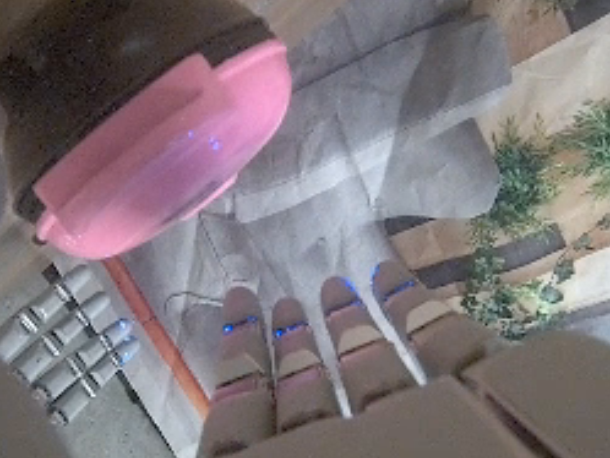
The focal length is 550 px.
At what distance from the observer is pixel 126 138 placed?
0.546 ft

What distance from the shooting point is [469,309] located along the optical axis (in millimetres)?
684

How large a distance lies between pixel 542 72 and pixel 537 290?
219 millimetres

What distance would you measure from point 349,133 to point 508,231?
0.695 ft

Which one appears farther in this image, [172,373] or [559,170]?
[172,373]

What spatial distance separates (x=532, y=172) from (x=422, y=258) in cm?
16.7

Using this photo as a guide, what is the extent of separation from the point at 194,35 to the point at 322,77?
49.3 cm

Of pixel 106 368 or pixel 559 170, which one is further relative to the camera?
pixel 559 170

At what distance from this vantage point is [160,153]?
169 mm

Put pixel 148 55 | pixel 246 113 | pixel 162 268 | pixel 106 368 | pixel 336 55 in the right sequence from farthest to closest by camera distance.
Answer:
pixel 162 268 → pixel 336 55 → pixel 106 368 → pixel 246 113 → pixel 148 55

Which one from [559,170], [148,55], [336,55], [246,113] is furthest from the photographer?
[336,55]

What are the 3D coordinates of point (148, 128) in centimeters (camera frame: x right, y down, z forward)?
(-4.7, -2.7, 16.6)

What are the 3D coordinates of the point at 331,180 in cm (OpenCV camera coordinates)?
(3.3, -5.4, 70.1)

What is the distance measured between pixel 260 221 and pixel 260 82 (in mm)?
544

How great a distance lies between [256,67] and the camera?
194 millimetres

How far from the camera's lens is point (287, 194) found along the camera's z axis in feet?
2.35

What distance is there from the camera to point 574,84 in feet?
1.80

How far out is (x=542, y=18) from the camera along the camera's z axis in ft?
1.77

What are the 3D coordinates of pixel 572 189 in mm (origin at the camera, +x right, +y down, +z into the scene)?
(275, -34, 581)

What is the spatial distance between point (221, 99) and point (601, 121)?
49.0 centimetres

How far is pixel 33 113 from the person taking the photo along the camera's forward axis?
18.1 cm

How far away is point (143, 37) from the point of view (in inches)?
6.99

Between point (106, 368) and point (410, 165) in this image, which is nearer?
point (106, 368)
